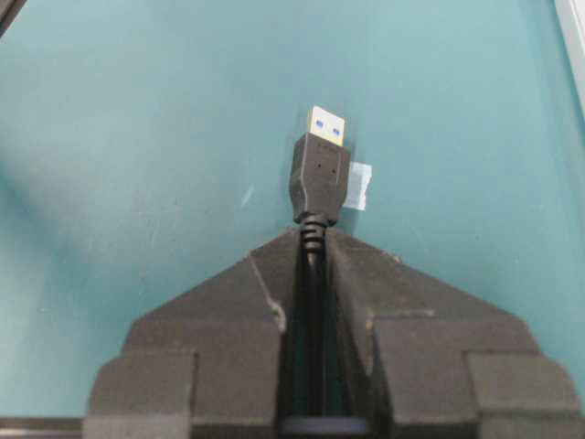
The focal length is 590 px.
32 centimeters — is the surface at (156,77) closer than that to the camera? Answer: Yes.
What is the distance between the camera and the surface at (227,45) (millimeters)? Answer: 189 millimeters.
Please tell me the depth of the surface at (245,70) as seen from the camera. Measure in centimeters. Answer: 18.4 centimeters.
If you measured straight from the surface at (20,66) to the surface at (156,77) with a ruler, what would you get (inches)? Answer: 1.6 inches.
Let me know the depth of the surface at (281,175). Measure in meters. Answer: 0.167 meters.
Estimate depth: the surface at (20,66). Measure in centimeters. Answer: 17.8 centimeters.
